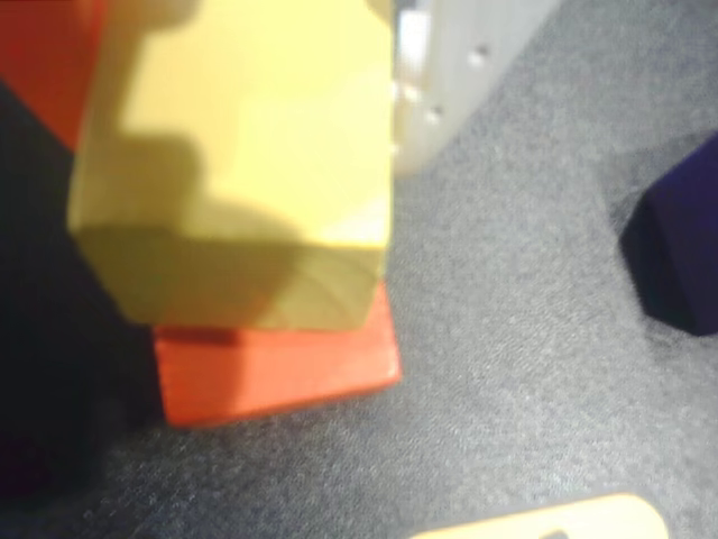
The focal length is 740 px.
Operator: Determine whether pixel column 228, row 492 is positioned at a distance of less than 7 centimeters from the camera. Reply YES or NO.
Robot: YES
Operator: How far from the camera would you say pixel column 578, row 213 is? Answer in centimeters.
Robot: 4 centimeters
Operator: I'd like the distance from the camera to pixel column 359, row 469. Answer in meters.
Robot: 0.04 meters
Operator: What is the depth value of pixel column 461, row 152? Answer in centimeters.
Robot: 5 centimeters
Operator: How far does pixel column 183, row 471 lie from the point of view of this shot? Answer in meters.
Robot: 0.04 meters
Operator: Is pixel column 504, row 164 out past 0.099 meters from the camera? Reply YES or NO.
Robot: NO
